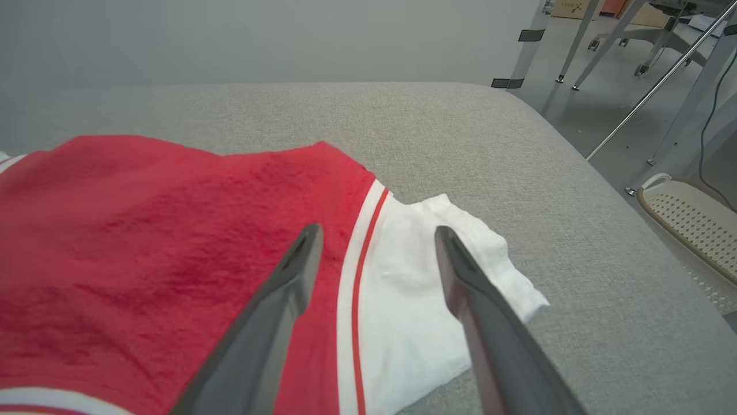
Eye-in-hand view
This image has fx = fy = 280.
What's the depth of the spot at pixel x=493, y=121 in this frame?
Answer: 33.7 cm
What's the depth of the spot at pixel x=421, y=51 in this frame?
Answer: 54.5 cm
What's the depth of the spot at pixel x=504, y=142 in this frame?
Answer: 30.6 cm
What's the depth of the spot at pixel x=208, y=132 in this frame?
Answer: 27.4 cm
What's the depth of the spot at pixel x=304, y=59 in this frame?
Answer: 54.8 cm
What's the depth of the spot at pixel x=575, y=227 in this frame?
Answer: 22.7 cm
